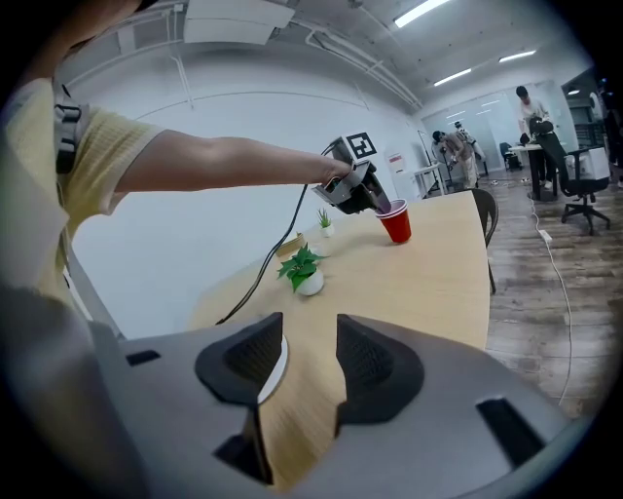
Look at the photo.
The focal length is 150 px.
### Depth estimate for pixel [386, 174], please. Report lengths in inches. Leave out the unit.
80.1

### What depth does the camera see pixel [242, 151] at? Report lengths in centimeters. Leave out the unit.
20.7

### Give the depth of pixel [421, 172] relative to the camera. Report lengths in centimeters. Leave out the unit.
239.9

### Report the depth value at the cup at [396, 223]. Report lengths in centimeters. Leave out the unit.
29.9

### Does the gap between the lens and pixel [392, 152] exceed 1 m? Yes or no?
yes

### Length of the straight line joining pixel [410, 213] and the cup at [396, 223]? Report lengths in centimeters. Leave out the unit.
25.3

